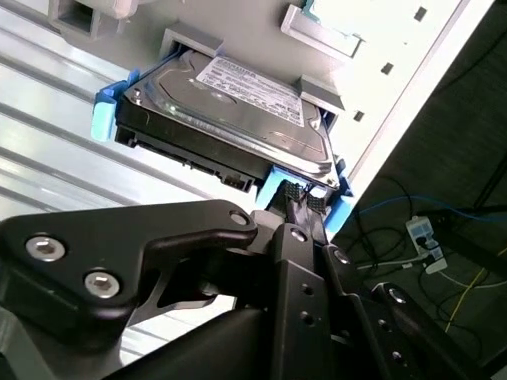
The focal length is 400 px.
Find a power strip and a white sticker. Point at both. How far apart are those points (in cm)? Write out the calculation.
Power strip: at (419, 227), depth ≈ 128.9 cm
White sticker: at (228, 77), depth ≈ 22.7 cm
Offset across the image ≈ 50.9 cm
Depth offset = 128.9 − 22.7 = 106.2 cm
Total distance = √(offset across the image² + depth offset²) = √(50.9² + 106.2²) = 117.8 cm
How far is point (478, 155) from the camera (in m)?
1.159
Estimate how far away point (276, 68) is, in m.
0.286
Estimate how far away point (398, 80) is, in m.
0.297
